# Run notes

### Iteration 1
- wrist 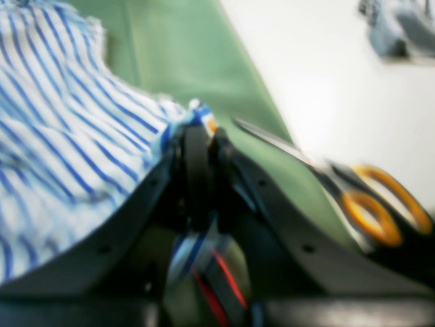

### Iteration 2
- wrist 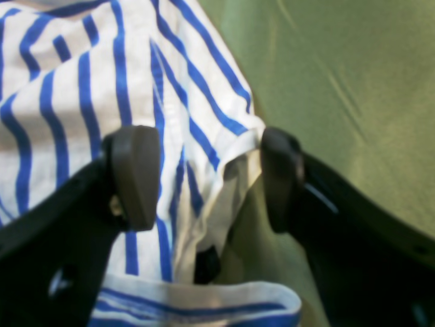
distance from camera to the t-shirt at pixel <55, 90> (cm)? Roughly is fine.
About 14 cm.
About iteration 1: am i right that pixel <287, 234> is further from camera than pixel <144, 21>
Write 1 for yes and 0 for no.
0
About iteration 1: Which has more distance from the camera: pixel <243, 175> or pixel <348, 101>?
I'd go with pixel <348, 101>.
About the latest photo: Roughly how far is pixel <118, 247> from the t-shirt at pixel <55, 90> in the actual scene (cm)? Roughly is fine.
Estimated: 10 cm.
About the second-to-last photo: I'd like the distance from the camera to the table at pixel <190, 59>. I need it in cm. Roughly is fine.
That's 35 cm.
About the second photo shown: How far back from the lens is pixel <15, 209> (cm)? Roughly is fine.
Roughly 14 cm.
